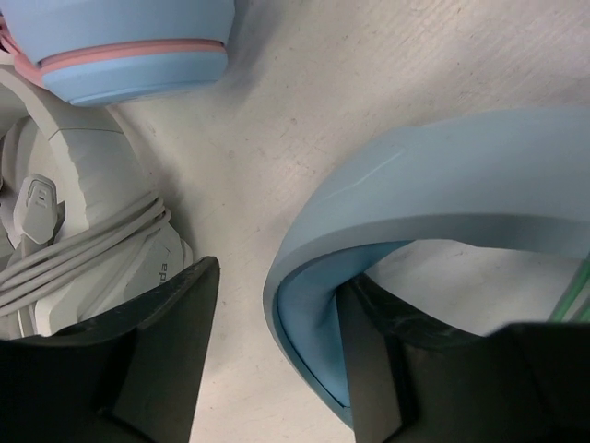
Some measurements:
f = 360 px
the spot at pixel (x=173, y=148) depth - 8.1 in
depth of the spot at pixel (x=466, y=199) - 3.0 in
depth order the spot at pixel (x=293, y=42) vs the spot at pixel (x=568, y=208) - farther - the spot at pixel (x=293, y=42)
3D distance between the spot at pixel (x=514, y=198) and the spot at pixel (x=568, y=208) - 0.3 in
